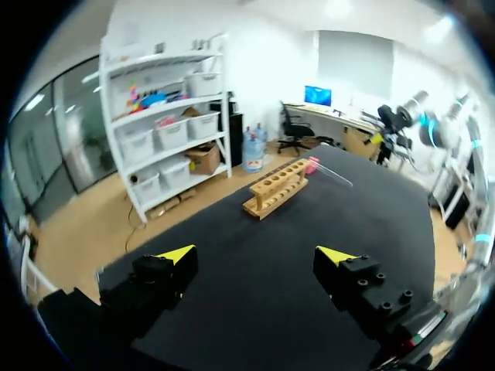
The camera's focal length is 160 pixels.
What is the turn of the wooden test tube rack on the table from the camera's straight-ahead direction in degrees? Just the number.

49

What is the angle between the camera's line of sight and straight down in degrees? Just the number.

56

